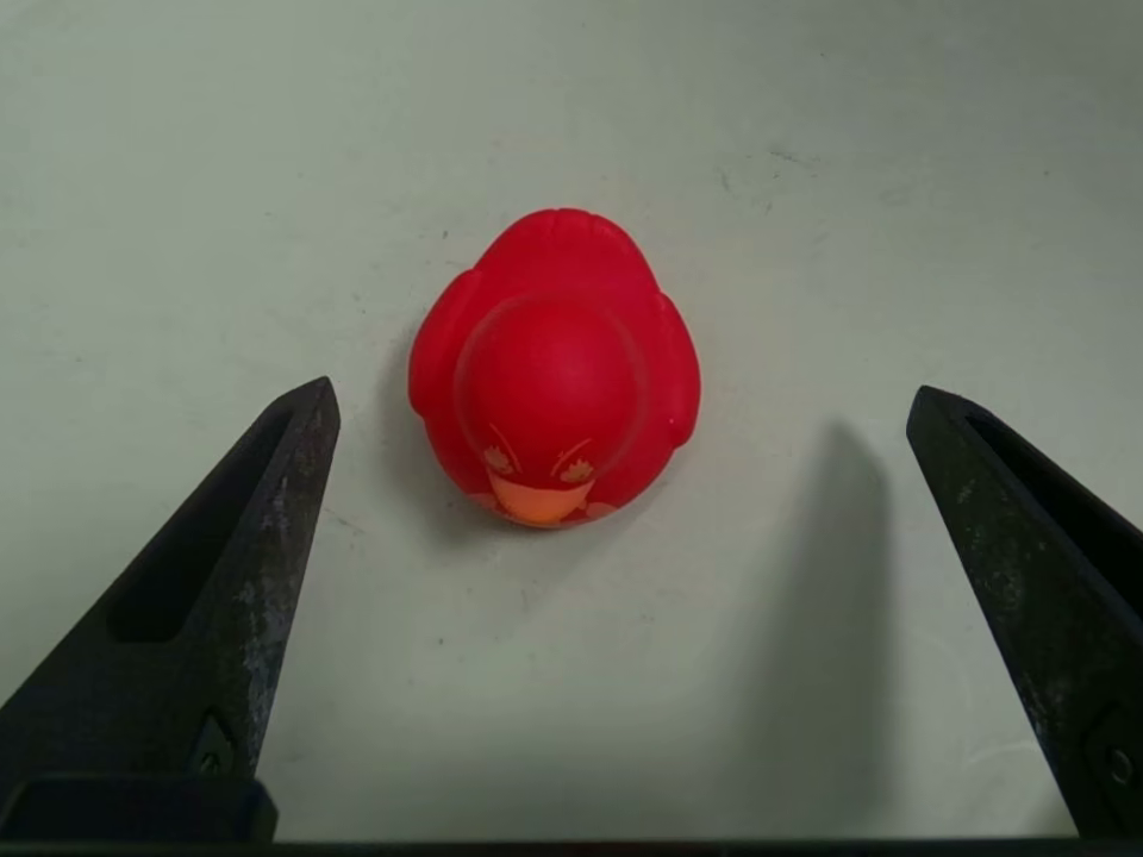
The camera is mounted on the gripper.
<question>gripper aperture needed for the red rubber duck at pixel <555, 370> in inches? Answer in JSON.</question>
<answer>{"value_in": 1.8}</answer>
